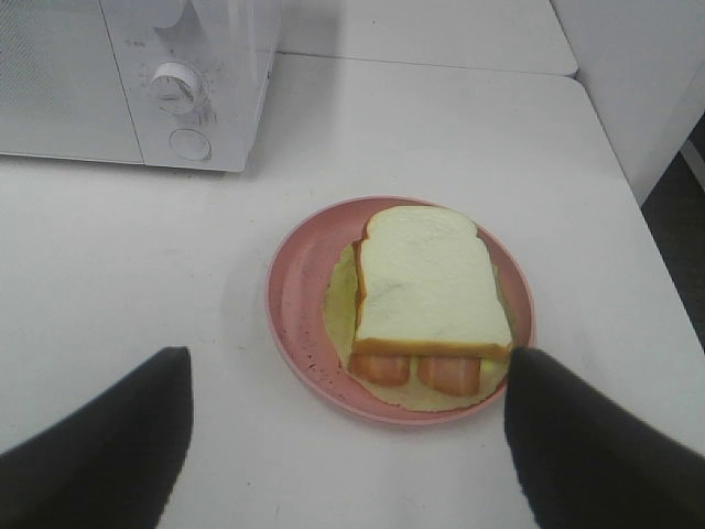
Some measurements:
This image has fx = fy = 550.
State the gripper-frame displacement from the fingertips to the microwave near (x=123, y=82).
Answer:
It needs 17.8cm left, 3.4cm up and 36.9cm forward.
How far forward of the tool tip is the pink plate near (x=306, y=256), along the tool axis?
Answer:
Still 32.9cm.
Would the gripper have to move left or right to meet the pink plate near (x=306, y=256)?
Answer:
It's left for the pink plate near (x=306, y=256).
